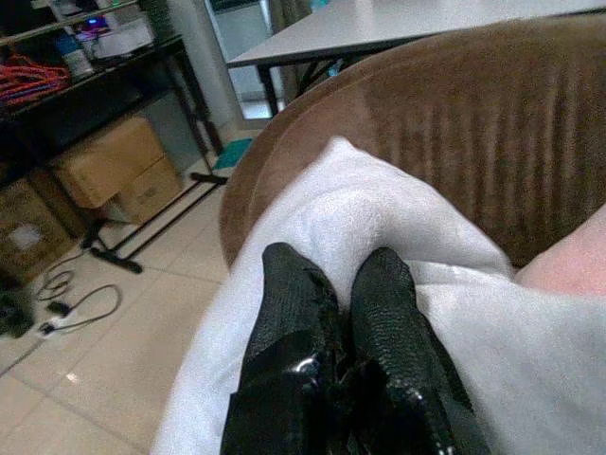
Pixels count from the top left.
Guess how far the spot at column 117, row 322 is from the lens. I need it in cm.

136.7 cm

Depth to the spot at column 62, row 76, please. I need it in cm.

131.9 cm

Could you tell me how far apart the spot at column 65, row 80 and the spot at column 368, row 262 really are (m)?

1.598 m

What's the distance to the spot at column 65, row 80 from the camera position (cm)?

133.4 cm

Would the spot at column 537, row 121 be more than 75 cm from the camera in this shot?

No

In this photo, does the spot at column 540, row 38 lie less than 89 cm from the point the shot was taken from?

Yes

